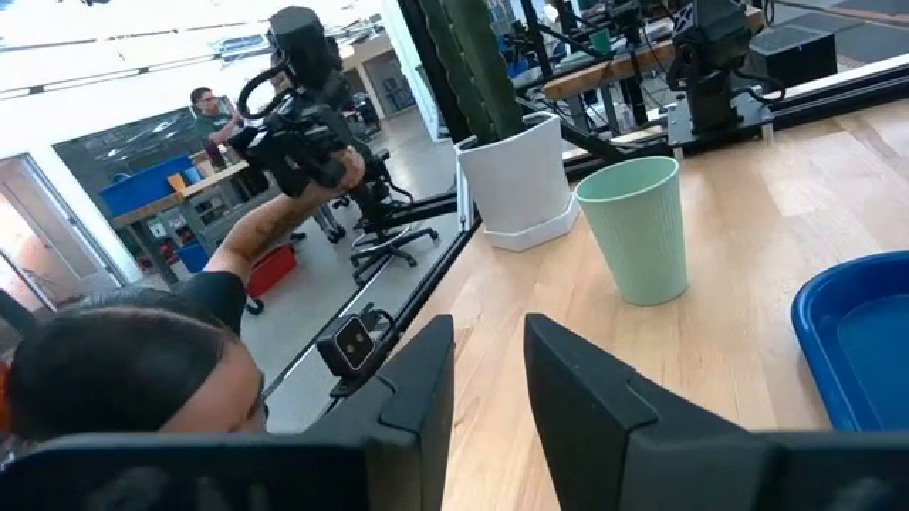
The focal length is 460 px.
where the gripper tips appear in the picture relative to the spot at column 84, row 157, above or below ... below
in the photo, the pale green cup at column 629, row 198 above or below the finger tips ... above
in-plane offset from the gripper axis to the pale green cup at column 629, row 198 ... 11.7 centimetres to the right; 2.3 centimetres down
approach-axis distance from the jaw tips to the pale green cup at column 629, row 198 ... 23.1 centimetres
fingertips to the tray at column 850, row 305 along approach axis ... 17.0 centimetres
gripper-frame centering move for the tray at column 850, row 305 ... 24.6 centimetres to the right; 7.9 centimetres down
